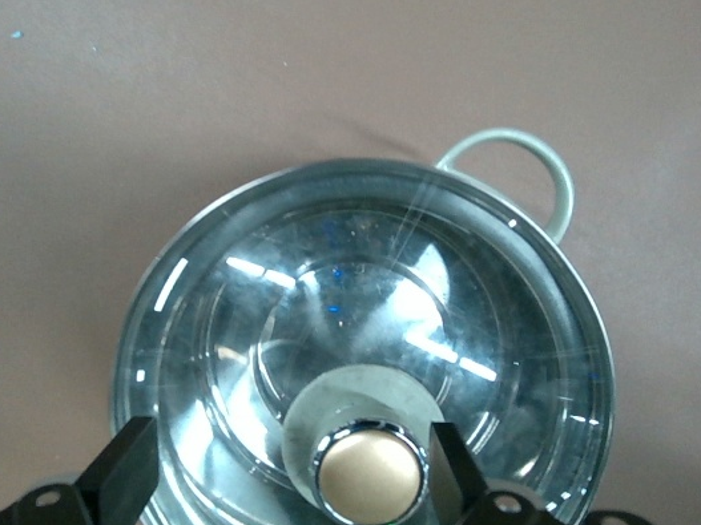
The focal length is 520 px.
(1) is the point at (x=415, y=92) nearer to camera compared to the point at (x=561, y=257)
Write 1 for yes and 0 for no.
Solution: 0
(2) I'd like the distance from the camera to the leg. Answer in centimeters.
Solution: not in this picture
